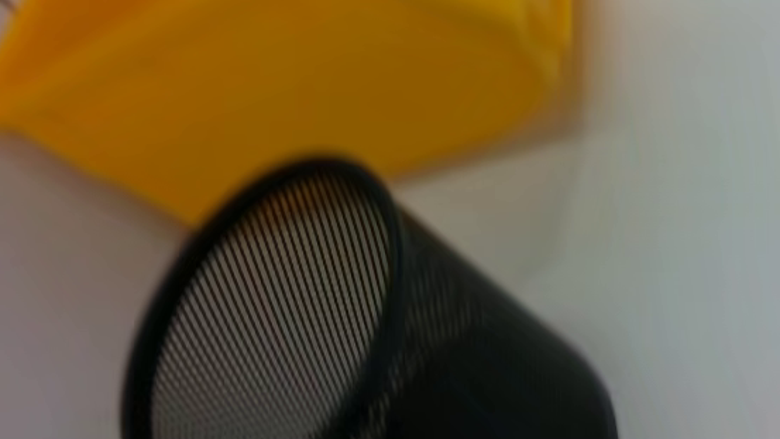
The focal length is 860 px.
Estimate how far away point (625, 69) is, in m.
0.308
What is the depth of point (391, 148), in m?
0.327
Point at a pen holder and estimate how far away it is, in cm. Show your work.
Pixel: (282, 342)
Edge pixels: (143, 321), (539, 321)
Apparent span = 539 - 143 = 396 px
Real span ≈ 10.0 cm
Distance from the camera = focal length · real span / apparent span = 860 · 10.0 / 396 = 21.7 cm
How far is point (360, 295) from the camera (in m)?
0.214
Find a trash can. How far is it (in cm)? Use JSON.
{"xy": [323, 59], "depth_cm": 28.3}
